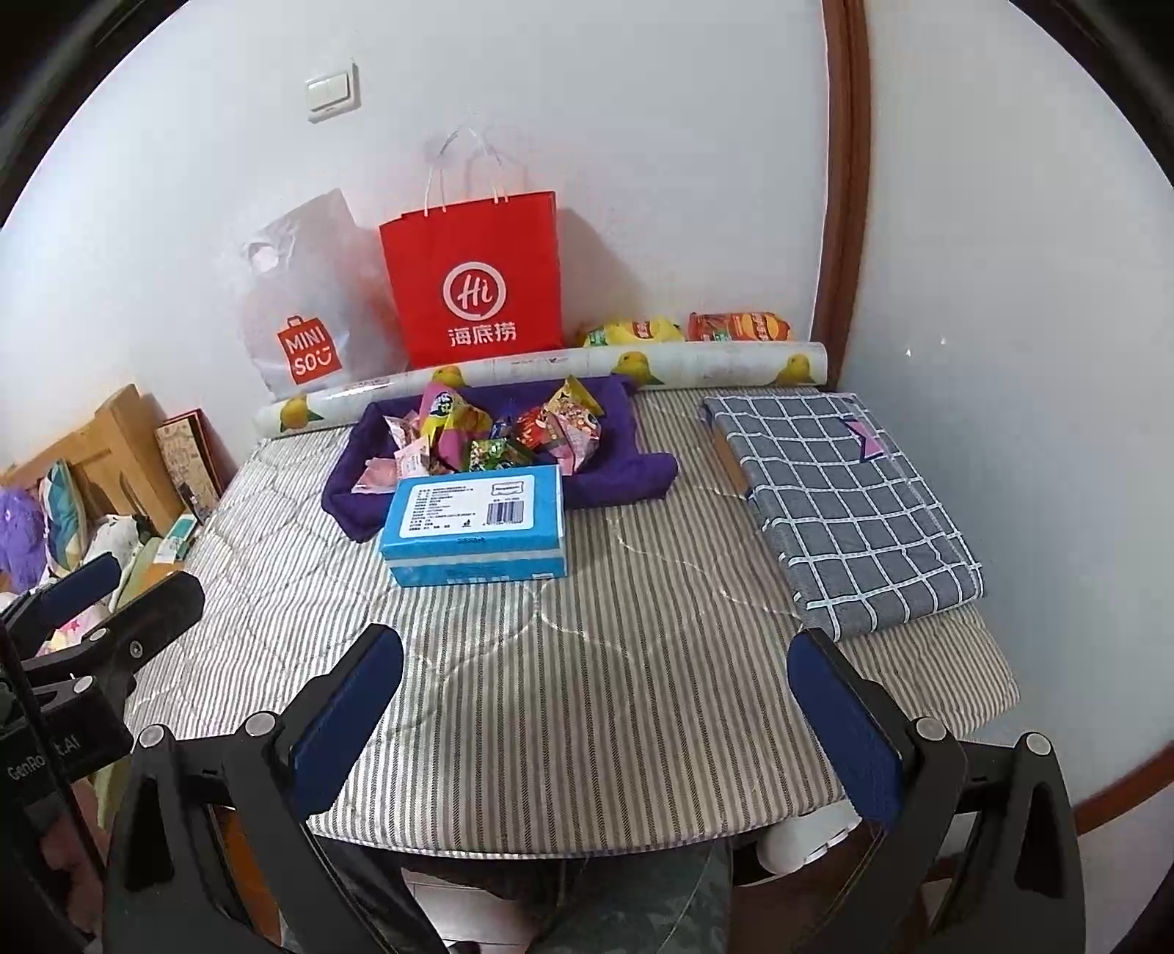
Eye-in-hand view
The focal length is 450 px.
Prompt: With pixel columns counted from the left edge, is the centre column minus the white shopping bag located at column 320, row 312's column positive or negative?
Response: positive

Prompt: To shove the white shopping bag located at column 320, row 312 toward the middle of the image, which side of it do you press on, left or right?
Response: left

